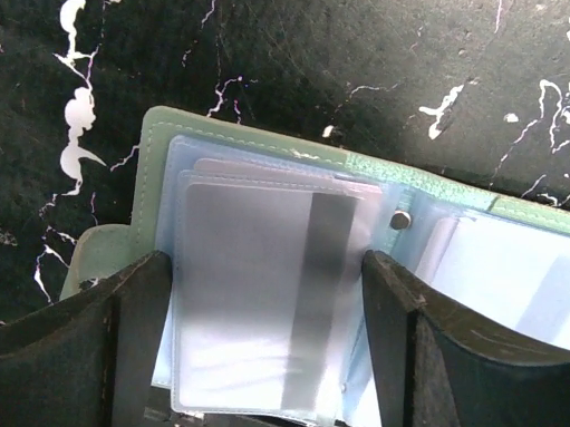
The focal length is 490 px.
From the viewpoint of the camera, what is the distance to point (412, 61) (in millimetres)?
126

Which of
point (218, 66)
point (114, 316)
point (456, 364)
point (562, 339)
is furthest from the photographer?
point (562, 339)

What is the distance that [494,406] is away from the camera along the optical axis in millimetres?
59

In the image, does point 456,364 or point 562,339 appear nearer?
point 456,364

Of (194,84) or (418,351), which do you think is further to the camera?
(194,84)

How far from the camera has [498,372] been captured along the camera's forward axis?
57mm

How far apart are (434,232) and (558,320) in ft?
0.178

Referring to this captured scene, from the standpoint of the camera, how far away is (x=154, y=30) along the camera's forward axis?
126 millimetres

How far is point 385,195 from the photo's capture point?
14.0 centimetres

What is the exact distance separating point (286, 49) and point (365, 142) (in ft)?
0.111

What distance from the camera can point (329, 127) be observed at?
0.445 ft

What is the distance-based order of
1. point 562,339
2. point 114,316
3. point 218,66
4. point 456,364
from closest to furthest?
point 456,364
point 114,316
point 218,66
point 562,339

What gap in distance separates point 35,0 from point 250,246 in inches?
3.47

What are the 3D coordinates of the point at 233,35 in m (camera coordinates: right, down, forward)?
(-0.013, -0.047, 0.125)

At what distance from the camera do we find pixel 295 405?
17.3 centimetres

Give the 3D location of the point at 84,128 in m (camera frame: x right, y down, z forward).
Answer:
(-0.058, -0.025, 0.140)

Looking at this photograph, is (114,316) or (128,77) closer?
(114,316)

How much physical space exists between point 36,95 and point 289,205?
78 mm

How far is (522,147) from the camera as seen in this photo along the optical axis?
13.5 cm

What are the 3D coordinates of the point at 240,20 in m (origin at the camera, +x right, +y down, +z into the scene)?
(-0.011, -0.050, 0.124)

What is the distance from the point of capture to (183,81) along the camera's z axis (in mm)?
132

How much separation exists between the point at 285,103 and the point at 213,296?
0.065m
